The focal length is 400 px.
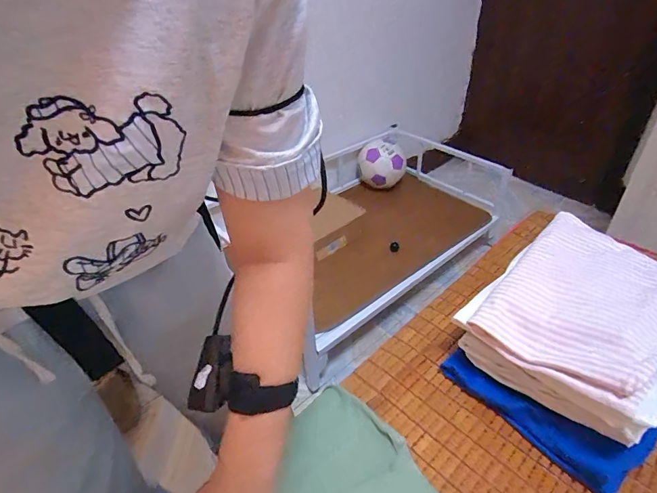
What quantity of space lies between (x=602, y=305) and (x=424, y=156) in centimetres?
140.6

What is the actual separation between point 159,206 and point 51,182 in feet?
0.177

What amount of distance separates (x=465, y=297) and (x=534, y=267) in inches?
7.40

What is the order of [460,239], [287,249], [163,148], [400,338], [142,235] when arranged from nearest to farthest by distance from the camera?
[163,148] < [142,235] < [287,249] < [400,338] < [460,239]

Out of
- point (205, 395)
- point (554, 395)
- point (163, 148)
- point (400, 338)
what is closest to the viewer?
point (163, 148)

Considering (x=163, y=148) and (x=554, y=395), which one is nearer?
(x=163, y=148)

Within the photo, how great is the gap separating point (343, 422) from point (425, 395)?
127 millimetres

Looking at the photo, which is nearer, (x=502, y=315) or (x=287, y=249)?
(x=287, y=249)

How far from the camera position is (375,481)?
0.473 m

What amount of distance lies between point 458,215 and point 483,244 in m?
0.165

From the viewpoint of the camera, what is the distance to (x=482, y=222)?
5.360 ft

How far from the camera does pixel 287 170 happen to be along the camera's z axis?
0.282m

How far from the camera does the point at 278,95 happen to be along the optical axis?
0.827ft

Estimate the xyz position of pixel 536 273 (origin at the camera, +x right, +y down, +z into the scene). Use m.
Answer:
(0.299, 0.039, 0.549)

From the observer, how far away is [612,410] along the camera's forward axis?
402 millimetres

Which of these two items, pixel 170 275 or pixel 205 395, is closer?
pixel 205 395

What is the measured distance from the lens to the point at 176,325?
0.512m

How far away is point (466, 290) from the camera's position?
733 mm

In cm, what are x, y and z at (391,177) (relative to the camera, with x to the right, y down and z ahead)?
(26.6, -28.8, 165.6)

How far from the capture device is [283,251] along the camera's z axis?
33.0cm

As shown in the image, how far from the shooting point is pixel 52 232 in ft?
0.828

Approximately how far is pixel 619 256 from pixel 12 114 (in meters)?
0.681

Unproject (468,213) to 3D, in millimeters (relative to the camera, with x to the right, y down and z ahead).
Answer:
(605, -142, 1682)
